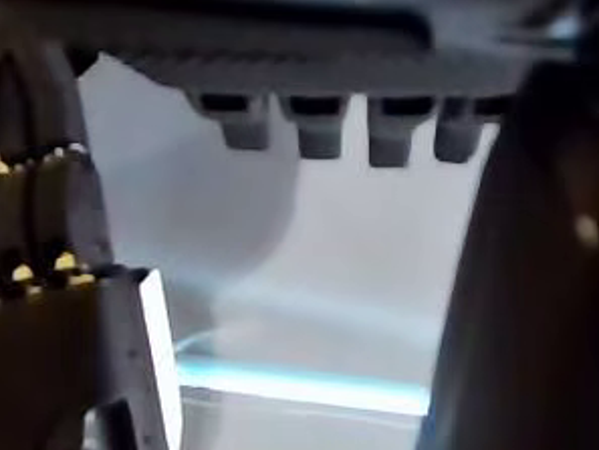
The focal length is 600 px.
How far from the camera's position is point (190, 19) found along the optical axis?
0.057 metres

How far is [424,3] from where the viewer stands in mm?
50

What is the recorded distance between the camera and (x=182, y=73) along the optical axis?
7.4 cm

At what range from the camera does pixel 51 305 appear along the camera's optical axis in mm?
201

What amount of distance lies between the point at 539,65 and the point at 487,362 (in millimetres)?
28

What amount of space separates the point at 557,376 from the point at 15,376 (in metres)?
0.195

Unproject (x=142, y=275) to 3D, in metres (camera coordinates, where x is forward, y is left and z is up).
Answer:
(0.216, 0.055, -0.018)

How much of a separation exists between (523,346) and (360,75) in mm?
33

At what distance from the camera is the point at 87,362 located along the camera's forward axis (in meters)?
0.200

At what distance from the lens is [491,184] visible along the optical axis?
0.055 meters

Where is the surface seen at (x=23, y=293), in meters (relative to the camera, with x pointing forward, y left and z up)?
(0.207, 0.091, -0.023)

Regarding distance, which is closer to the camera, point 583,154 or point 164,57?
point 583,154

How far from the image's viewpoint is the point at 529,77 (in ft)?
0.176

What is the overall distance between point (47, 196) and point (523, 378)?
185 mm

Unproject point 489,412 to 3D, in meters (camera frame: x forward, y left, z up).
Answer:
(0.057, -0.018, -0.018)

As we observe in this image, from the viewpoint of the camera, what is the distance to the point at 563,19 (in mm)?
50

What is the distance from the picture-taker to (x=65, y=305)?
20.1 centimetres

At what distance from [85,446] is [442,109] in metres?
0.158

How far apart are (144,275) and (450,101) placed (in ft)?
0.453
